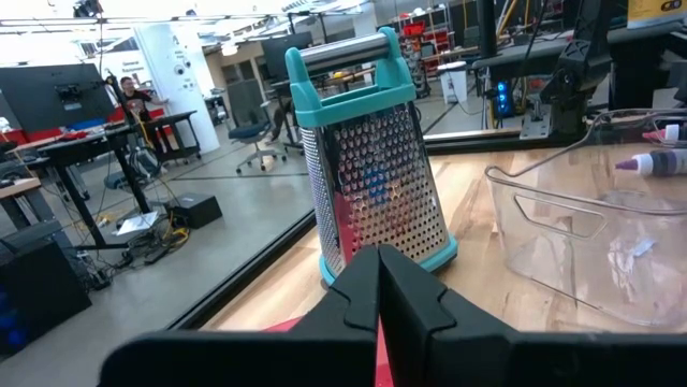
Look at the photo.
The gripper's remaining advance to be level with the perforated metal grater at [370, 161] is 221 millimetres.
